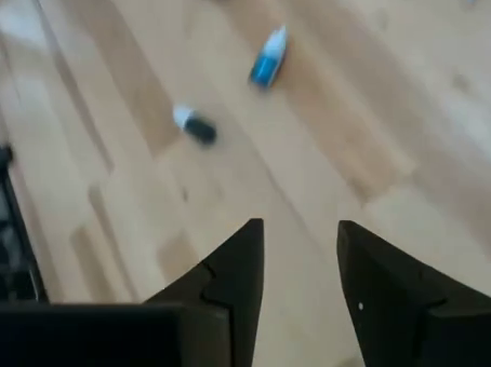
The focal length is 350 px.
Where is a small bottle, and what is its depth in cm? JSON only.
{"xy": [269, 60], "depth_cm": 28.2}
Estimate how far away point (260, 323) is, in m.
0.269
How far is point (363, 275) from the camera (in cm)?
8.3
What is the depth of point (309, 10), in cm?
29.1
